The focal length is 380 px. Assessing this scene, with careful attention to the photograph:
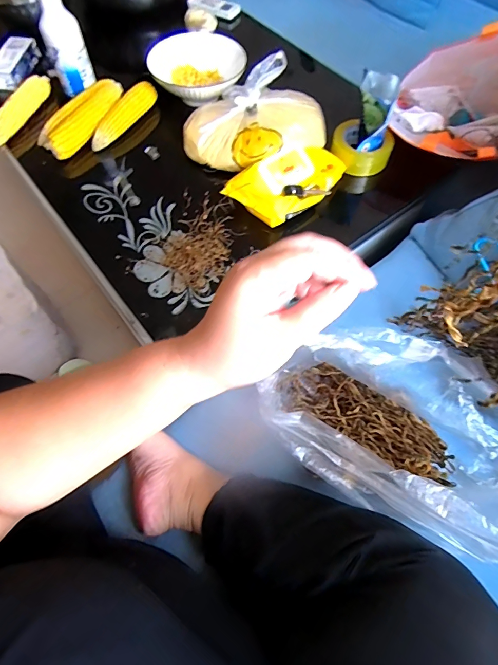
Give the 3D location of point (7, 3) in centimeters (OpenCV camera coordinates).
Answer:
(-56.6, -77.2, 89.1)

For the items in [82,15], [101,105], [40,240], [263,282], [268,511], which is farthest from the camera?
[40,240]

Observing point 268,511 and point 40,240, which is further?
point 40,240

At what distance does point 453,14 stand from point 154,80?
86.2 centimetres

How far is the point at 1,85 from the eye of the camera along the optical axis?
0.801m

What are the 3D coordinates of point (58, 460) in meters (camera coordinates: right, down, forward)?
(-0.135, 0.090, 0.269)

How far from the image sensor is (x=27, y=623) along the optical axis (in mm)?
199

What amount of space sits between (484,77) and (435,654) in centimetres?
84.9

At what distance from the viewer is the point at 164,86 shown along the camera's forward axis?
2.534 feet

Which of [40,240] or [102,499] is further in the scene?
[40,240]

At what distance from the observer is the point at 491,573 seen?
1.548ft

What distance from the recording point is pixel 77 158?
0.733 metres

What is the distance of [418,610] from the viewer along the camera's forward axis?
1.111ft

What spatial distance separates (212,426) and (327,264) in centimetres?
38.7

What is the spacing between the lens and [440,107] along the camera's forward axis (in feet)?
2.610

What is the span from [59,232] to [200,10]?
2.726 ft

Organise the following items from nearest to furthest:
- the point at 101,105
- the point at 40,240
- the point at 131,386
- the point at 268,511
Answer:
the point at 131,386, the point at 268,511, the point at 101,105, the point at 40,240

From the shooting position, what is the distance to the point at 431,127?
2.467 ft

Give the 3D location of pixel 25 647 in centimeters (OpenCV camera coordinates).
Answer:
(-11.1, 15.6, 18.9)

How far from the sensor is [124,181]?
0.694 meters

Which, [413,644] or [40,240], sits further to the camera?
[40,240]

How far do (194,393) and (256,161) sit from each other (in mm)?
535

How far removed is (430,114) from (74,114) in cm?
69.1
